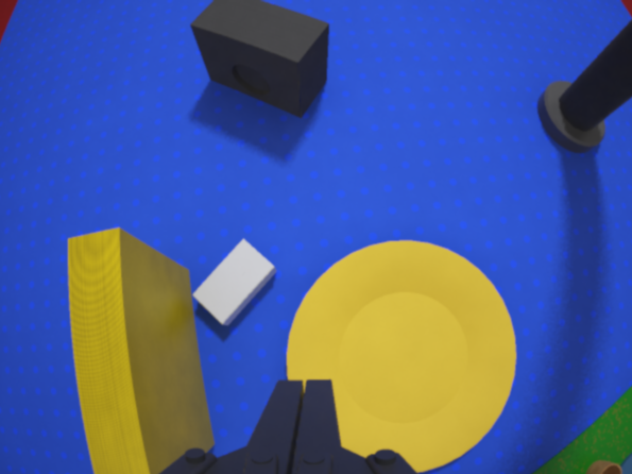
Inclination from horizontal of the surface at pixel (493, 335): 13°
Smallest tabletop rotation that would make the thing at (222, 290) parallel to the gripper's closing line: 47°
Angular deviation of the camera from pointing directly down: 15°
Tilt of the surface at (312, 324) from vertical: 77°
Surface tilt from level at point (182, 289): 90°
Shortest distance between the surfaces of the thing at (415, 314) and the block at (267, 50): 5.8 in
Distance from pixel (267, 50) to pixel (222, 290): 8.0 in
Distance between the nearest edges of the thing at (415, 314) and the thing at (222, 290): 1.3 in
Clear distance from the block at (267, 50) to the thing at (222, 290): 5.4 in
